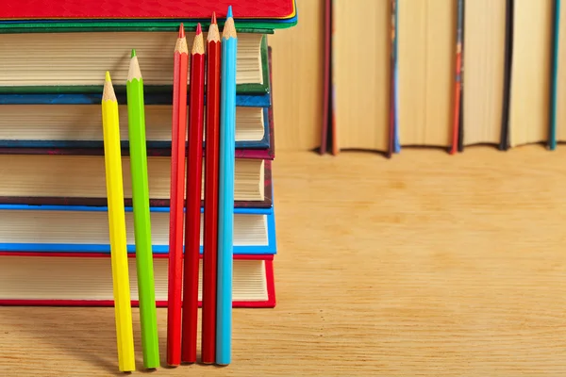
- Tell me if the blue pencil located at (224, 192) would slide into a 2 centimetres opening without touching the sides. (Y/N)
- Y
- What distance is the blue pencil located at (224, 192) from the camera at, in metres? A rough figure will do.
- roughly 0.71 metres
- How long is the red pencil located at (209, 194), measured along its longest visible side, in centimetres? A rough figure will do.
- roughly 17 centimetres
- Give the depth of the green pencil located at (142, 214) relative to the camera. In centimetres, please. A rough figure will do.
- roughly 71 centimetres
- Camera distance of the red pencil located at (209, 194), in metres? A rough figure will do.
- roughly 0.71 metres
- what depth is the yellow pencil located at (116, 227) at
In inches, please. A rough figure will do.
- roughly 28 inches
